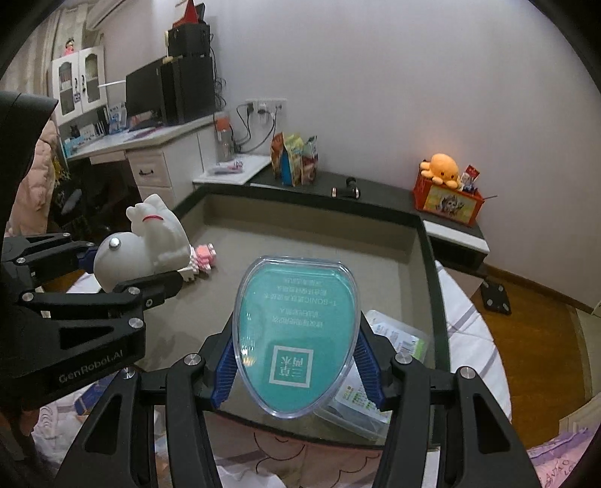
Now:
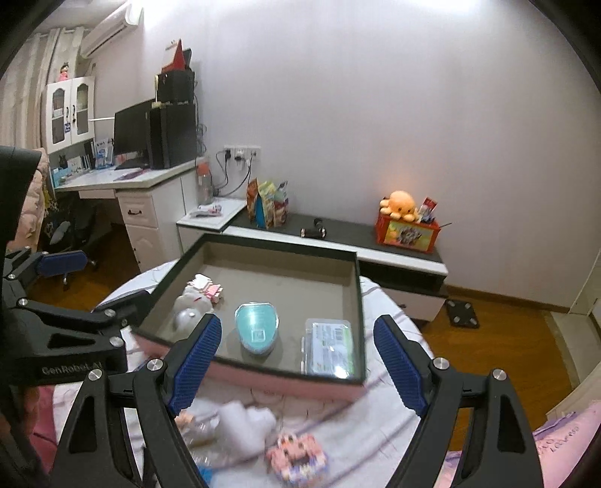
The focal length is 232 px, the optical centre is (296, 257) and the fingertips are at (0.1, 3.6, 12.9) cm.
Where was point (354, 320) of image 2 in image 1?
[423, 311]
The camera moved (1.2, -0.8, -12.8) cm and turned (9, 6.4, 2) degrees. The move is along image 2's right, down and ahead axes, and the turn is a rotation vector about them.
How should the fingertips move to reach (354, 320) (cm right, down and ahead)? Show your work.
Same point in image 1: (423, 311)
Lens distortion: too large to triangulate
Estimated depth ~ 29.3 cm
Right of the camera ~ 7.7 cm
Down from the camera ~ 8.4 cm
Offset = (right, down, depth) - fingertips = (7.7, 8.4, 29.3) - (0.1, 3.6, 12.9) = (7.6, 4.8, 16.4) cm
Between the fingers? no
